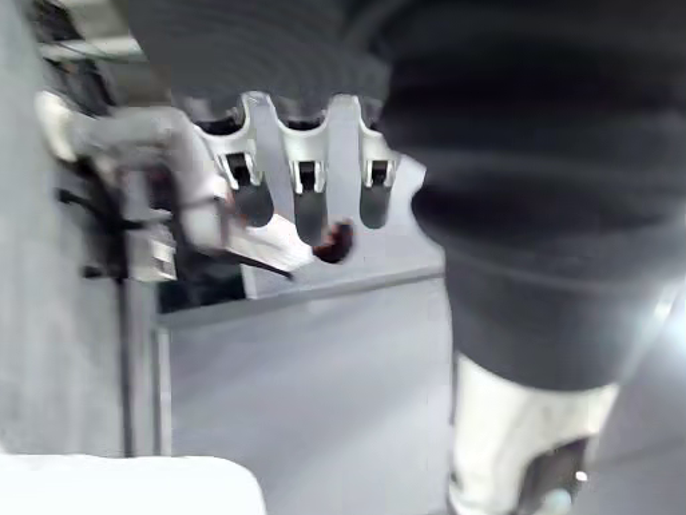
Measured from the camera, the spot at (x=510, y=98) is 2.0 in away.
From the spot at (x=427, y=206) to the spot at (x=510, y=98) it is 0.8 in.
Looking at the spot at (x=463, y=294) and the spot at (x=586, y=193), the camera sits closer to the spot at (x=586, y=193).
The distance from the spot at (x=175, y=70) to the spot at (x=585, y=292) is 2.9 in.
